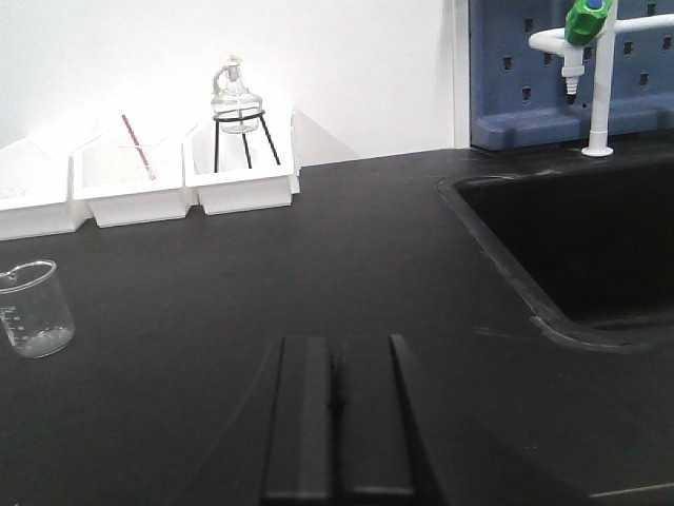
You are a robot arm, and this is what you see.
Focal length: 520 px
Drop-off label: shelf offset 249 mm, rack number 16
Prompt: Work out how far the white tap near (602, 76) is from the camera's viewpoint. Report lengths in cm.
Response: 76.1 cm.

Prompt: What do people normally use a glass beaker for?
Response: It is normally used for holding, mixing and roughly measuring liquids.

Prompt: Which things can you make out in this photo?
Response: I can see a glass beaker, white bins, a glass vessel on a black tripod, a black sink, a white tap with a green knob and a blue panel with slots.

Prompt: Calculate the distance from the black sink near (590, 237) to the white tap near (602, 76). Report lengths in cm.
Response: 23.8 cm.

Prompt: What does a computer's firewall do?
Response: It filters network traffic.

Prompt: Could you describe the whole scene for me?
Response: This looks like a lab bench with a dark top and a black sink set into it on the right, below a white tap with a green handle. White bins line the back on the left, near a glass vessel on a black tripod, and a clear beaker stands at the left edge. Dark gripper parts reach in from the bottom of the picture.

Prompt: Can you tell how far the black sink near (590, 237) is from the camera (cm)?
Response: 80.3 cm.

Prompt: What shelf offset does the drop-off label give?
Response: The label gives a shelf offset of 249 mm.

